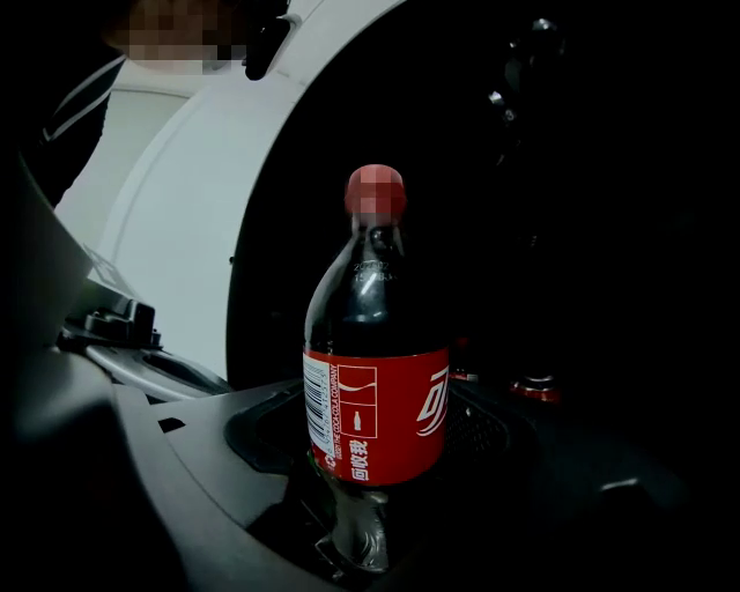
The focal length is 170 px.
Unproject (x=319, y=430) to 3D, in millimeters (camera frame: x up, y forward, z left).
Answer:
(-57, 60, 23)

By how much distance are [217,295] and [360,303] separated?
0.709ft

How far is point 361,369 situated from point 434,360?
2.8 centimetres

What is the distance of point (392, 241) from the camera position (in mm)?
73

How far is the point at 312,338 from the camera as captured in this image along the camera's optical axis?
6.6cm

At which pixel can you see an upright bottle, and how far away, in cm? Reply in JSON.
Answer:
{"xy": [376, 393], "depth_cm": 5.3}

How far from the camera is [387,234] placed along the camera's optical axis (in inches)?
2.94

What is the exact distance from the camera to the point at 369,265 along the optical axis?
0.07 meters

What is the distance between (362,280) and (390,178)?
0.181ft

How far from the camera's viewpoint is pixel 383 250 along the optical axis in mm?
71

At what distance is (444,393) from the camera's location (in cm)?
6.5

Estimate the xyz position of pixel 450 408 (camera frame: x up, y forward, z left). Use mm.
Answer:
(-54, 69, -36)

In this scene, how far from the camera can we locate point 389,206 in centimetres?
7.8

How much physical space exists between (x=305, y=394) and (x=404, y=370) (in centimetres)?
4.5

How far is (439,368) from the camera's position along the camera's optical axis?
6.3 centimetres
